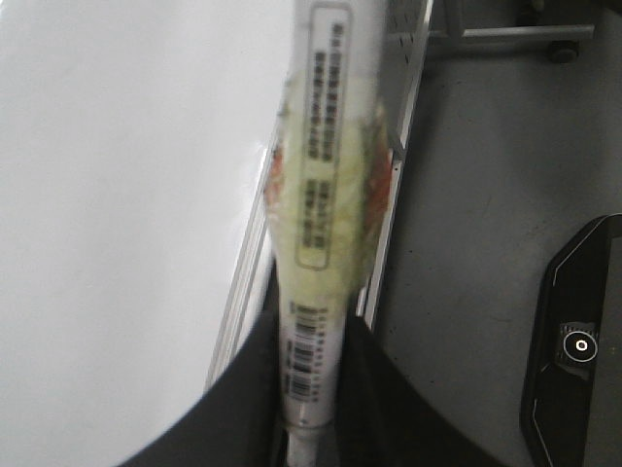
Q1. Along the viewing direction, how far away is the marker at pixel (x=319, y=210)? Report lengths in mm. Return JSON.
A1. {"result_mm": 80}

Q2. Checking: how far is the spot at pixel (x=203, y=200) from my camera right now? Report lengths in mm. Return JSON.
A2. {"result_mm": 275}

Q3. Tell me how far into the scene the spot at pixel (x=536, y=228) sits, measured from the camera. Report lengths in mm. Return JSON.
A3. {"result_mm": 1021}

Q4. how far is it the marker at pixel (x=319, y=210) to the spot at pixel (x=562, y=122)
Report lengths in mm. Return JSON.
A4. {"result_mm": 1156}

Q5. What's the z-distance of the spot at pixel (x=392, y=450) from the camera? Report lengths in mm. Return JSON.
A5. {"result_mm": 64}

Q6. If I'm looking through this camera, how far away is the spot at pixel (x=562, y=122)? Report lengths in mm. Return JSON.
A6. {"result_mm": 1073}

Q7. How far away does the spot at pixel (x=359, y=419) sit from the point where this was shot? Report lengths in mm. Return JSON.
A7. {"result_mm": 83}

